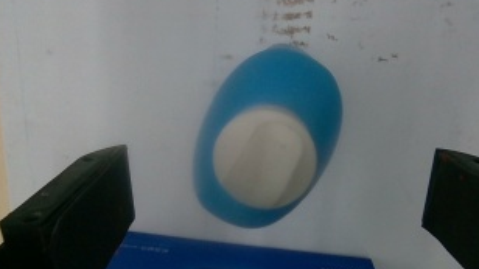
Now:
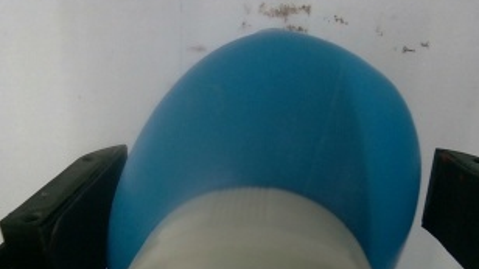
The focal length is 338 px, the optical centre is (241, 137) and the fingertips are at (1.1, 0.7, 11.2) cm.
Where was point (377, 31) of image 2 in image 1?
[359, 46]
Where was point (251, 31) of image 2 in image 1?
[266, 45]
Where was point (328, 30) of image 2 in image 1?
[323, 44]
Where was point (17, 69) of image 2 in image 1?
[94, 70]
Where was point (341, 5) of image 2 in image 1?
[332, 26]
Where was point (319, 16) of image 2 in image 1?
[316, 34]
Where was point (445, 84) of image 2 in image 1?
[411, 86]
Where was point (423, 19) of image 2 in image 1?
[393, 37]
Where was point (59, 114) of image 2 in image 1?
[122, 105]
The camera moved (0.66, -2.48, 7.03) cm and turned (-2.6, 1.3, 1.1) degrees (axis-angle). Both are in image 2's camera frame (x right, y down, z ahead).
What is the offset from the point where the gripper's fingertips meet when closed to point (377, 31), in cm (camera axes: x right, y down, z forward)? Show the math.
Same point in image 1: (359, 46)
Lens distortion: small
With the camera's turn undone = (359, 46) rotated by (2.6, -1.3, -1.1) degrees = (350, 28)
Parallax in x = 350 - 377 = -27 px
Pixels from centre = 350 - 241 = 109 px
Depth = (focal length × move right - pixels from centre × move ahead) / parallax = (338 × 0.66 - 109 × 7.03) / (-27) = (223.08 - 766.27) / (-27) = -543.19 / (-27) = 20.1 cm
Right of the camera = (x - centre x) × depth / focal length = (377 - 241) × 20.1 / 338 = 8.1 cm
Down from the camera = (y - centre y) × depth / focal length = (31 - 137) × 20.1 / 338 = -6.3 cm
From the fingertips = (right, down, depth) - fingertips = (8.1, -6.3, 20.1) - (1.1, 0.7, 11.2) = (7.0, -7.0, 8.9) cm
If I closed now, would that point be between the fingertips? no
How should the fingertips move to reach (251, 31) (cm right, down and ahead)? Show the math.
Same point in image 1: (266, 45)
Lens distortion: small
With the camera's turn undone = (266, 45) rotated by (2.6, -1.3, -1.1) degrees = (257, 28)
Parallax in x = 257 - 251 = 6 px, too small to triangulate
Depth by eye ≈ 20.2 cm
Right of the camera = (x - centre x) × depth / focal length = (251 - 241) × 20.2 / 338 = 0.6 cm
Down from the camera = (y - centre y) × depth / focal length = (31 - 137) × 20.2 / 338 = -6.3 cm
From the fingertips = (right, down, depth) - fingertips = (0.6, -6.3, 20.2) - (1.1, 0.7, 11.2) = (-0.5, -7.0, 9.0) cm
If I closed now, would that point be between the fingertips? no
